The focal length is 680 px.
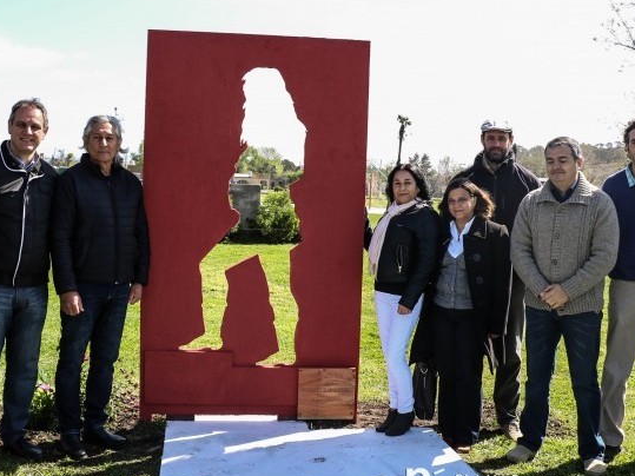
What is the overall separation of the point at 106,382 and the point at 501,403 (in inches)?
105

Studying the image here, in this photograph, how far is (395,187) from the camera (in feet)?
14.2

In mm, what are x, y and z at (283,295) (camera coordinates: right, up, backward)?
(-496, -822, -9732)

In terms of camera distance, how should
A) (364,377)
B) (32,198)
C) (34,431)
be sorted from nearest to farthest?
1. (32,198)
2. (34,431)
3. (364,377)

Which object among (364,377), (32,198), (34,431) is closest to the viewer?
(32,198)

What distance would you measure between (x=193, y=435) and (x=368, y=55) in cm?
277

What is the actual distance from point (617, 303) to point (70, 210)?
3324 mm

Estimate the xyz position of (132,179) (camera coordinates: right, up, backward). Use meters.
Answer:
(-1.16, 0.37, -4.21)

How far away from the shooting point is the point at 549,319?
404cm

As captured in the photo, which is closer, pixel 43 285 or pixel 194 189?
pixel 43 285

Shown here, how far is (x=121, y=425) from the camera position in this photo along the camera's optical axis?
4.59 m

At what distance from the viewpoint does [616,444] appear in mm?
4283

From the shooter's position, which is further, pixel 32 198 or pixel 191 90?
pixel 191 90

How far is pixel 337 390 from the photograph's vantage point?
15.4ft

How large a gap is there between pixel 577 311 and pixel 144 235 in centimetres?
266

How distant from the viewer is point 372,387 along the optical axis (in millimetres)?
5721

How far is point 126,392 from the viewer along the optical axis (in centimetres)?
526

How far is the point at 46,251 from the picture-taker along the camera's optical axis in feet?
12.6

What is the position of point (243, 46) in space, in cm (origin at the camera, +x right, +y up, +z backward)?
(-50, 129, -455)

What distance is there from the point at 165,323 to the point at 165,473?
1152 millimetres

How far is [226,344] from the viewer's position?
4.73 metres

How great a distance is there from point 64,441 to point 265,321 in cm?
151
